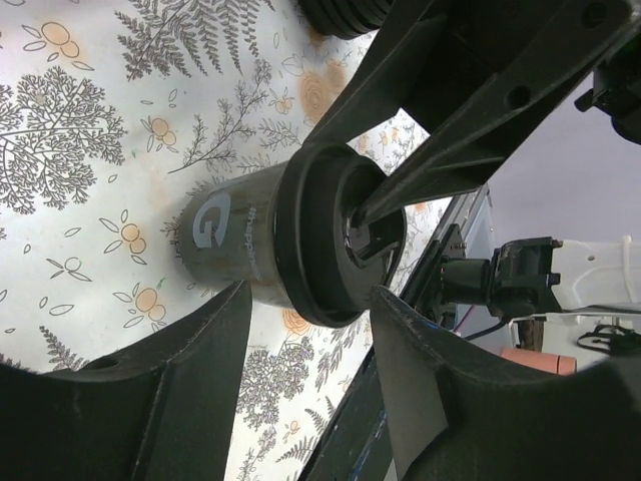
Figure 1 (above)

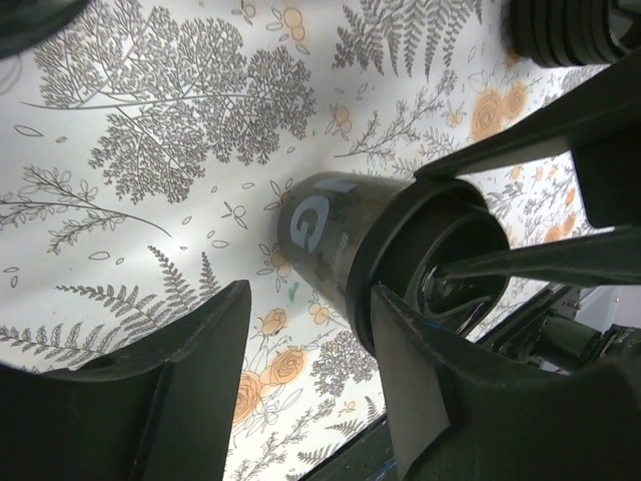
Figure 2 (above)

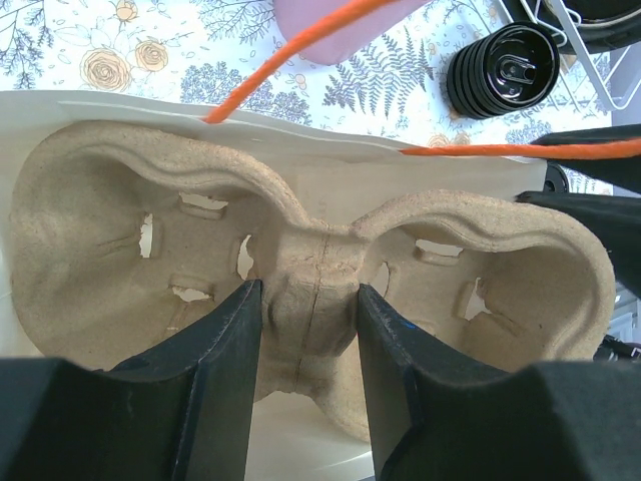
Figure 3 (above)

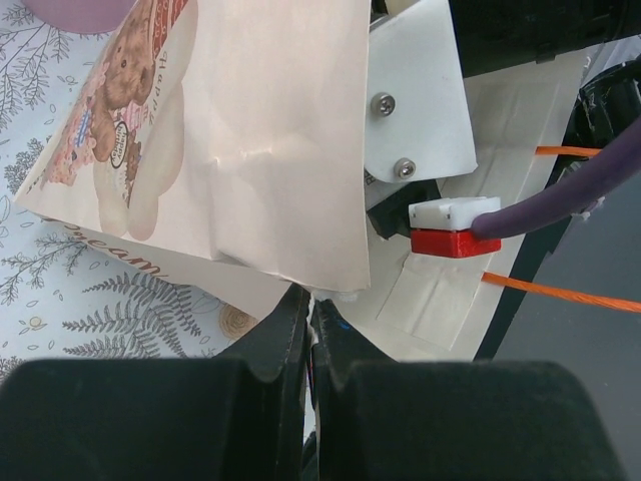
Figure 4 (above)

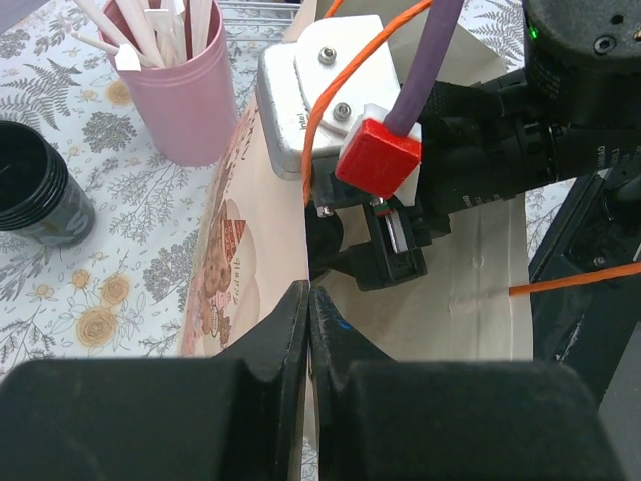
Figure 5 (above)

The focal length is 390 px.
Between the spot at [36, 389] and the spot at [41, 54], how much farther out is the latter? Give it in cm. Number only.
46.2
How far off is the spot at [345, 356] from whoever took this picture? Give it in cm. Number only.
7.9
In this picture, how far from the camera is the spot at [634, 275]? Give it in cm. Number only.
46.4
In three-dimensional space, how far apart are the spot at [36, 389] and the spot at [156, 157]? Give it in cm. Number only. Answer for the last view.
47.3
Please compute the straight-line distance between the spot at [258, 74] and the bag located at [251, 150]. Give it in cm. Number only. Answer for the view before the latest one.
2.2
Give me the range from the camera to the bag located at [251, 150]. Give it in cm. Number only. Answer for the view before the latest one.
11.3
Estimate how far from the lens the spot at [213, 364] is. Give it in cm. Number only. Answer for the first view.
9.0
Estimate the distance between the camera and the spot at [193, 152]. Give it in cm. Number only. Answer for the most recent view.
43.6
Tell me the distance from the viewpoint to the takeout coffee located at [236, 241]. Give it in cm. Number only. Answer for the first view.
17.8
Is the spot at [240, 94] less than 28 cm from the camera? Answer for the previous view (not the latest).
Yes.
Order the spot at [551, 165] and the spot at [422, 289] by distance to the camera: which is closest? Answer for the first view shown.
spot at [422, 289]
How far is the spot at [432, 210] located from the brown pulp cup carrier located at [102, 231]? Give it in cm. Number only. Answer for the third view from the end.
12.2
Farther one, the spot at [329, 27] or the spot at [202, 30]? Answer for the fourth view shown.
spot at [202, 30]
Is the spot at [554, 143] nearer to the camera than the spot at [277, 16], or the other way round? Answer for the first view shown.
spot at [277, 16]
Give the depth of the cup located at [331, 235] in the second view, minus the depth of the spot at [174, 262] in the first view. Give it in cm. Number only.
-5.2
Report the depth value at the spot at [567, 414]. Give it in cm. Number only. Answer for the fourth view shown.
3.1
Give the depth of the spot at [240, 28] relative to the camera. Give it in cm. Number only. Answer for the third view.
37.3
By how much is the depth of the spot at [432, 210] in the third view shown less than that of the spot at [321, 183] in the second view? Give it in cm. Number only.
7.7
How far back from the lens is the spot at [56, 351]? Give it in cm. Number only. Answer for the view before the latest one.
30.2
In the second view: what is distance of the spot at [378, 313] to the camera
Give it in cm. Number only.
13.1
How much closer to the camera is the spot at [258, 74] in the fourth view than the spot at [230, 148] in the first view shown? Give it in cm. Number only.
14.6
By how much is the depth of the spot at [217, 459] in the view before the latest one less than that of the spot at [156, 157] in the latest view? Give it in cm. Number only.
43.3
